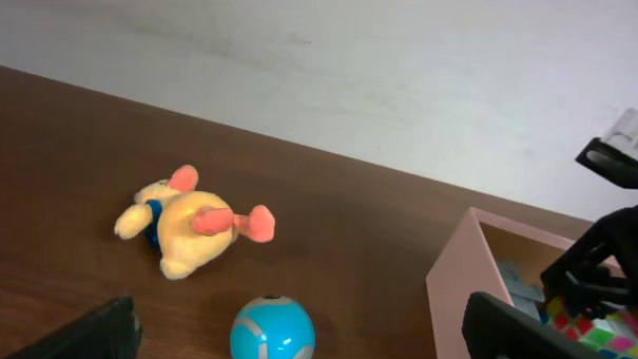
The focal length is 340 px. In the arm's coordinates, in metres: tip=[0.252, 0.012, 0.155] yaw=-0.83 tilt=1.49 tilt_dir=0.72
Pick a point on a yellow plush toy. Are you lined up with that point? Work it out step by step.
Yellow plush toy: at (188, 221)
Spot straight below the gripper: below the picture
Gap right in the picture ≈ -0.070 m
Gap up in the picture ≈ 0.160 m
Picture right, in the arm's axes = (cos(yaw), sin(yaw)) = (cos(-0.83), sin(-0.83)) = (0.675, -0.738)
Picture up, in the arm's axes = (-sin(yaw), cos(yaw)) = (0.738, 0.675)
Move = gap right × picture right + gap up × picture up = -0.070 × (0.675, -0.738) + 0.160 × (0.738, 0.675) = (0.071, 0.160) m
New position = tip + move = (0.252, 0.012) + (0.071, 0.160) = (0.323, 0.172) m
Distance to move = √(0.071² + 0.160²) = 0.175 m
Lined up (within 0.02 m)? 0.175 ≥ 0.02, so no
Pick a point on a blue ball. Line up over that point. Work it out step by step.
Blue ball: at (272, 331)
Spot straight below the gripper: below the picture
Gap right in the picture ≈ 0.009 m
Gap up in the picture ≈ 0.076 m
Picture right, in the arm's axes = (cos(yaw), sin(yaw)) = (cos(-0.83), sin(-0.83)) = (0.675, -0.738)
Picture up, in the arm's axes = (-sin(yaw), cos(yaw)) = (0.738, 0.675)
Move = gap right × picture right + gap up × picture up = 0.009 × (0.675, -0.738) + 0.076 × (0.738, 0.675) = (0.062, 0.045) m
New position = tip + move = (0.252, 0.012) + (0.062, 0.045) = (0.314, 0.057) m
Distance to move = √(0.062² + 0.045²) = 0.077 m
Lined up before moving (within 0.02 m)? 0.077 ≥ 0.02, so no
